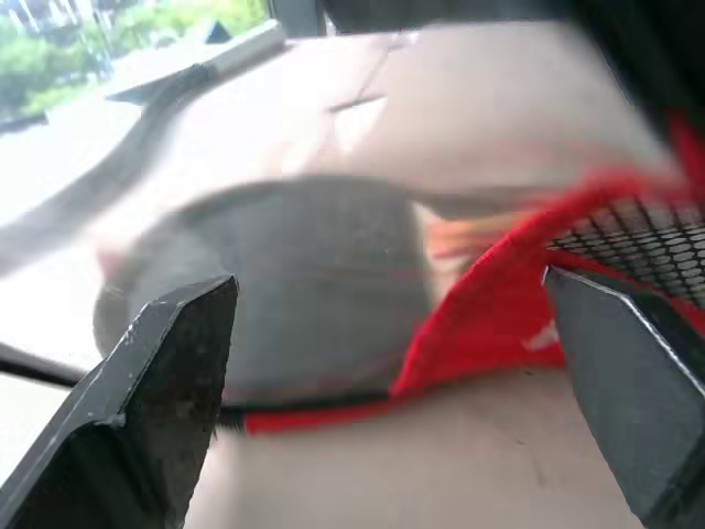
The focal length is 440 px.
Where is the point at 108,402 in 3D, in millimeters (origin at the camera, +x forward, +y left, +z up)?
(57, 32, -18)

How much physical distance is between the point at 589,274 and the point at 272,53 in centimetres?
62.5

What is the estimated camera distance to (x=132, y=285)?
8.88 inches

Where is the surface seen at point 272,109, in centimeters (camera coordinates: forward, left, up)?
(42.6, 7.9, 15.5)

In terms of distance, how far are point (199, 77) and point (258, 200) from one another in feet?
1.05

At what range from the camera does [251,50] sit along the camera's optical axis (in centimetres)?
58.0

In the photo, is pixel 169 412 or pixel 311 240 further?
pixel 311 240

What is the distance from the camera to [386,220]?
0.773 feet

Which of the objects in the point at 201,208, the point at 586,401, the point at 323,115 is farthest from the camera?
the point at 323,115

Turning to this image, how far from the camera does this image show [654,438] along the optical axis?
0.209ft

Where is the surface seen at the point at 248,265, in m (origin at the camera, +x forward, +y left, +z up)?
(0.224, 0.054, 0.002)

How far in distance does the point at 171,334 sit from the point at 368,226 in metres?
0.17

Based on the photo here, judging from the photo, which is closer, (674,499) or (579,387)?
(674,499)

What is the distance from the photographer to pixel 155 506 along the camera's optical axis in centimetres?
6.3

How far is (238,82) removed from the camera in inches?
20.35

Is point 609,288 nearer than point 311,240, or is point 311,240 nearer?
point 609,288

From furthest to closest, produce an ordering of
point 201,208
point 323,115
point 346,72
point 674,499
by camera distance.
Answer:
point 346,72 > point 323,115 > point 201,208 > point 674,499

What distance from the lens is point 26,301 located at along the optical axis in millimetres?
229

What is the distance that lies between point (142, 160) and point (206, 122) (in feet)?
0.27

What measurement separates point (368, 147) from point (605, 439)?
0.28 meters

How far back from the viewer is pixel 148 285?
0.22 metres

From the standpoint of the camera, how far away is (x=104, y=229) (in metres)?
0.28

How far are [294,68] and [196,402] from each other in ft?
1.73
